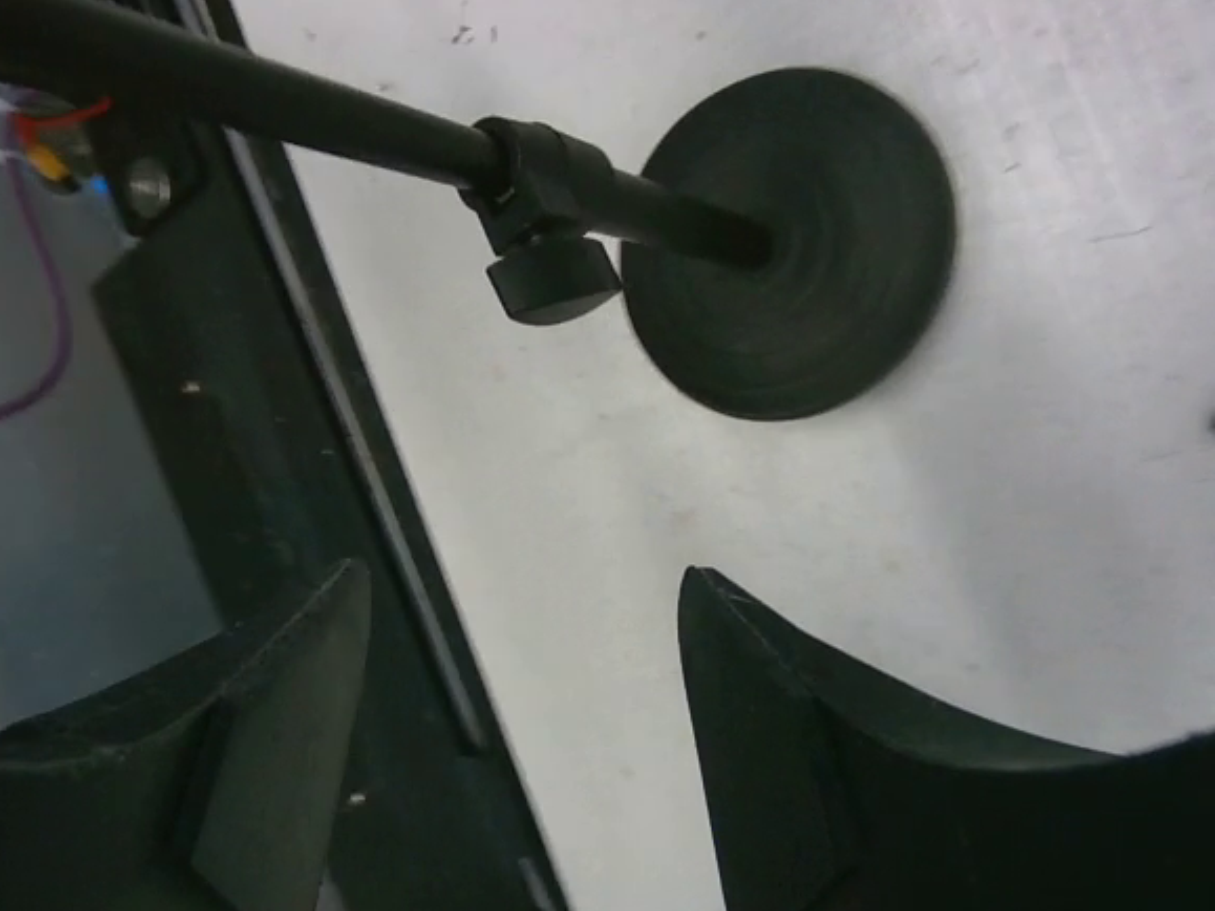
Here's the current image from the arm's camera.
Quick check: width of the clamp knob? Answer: 1.0 inches
